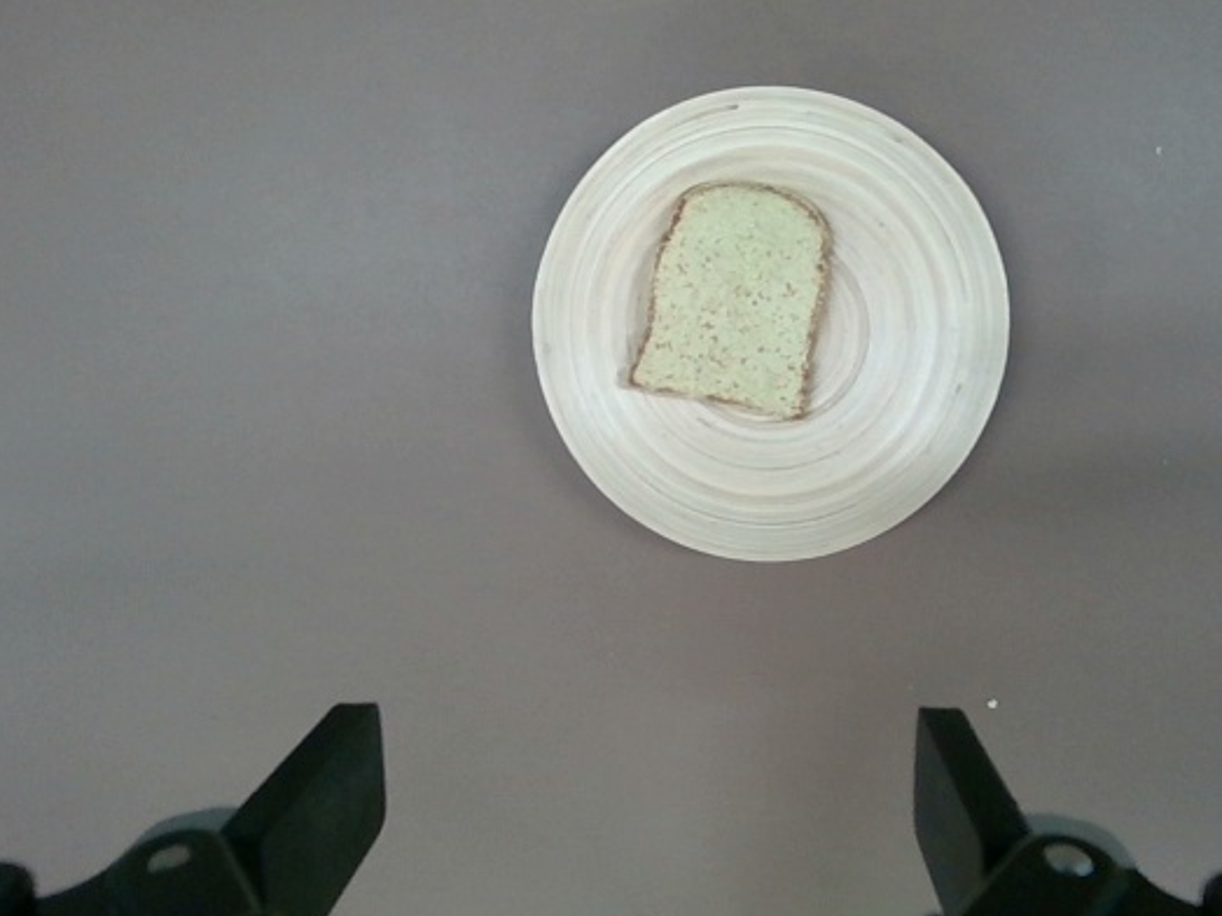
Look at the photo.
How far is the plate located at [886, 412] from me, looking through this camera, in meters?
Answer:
0.60 meters.
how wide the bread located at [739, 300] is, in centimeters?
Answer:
11 centimeters.
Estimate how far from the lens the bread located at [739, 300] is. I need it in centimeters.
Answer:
59 centimeters.
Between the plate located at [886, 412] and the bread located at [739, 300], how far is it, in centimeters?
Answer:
12 centimeters.
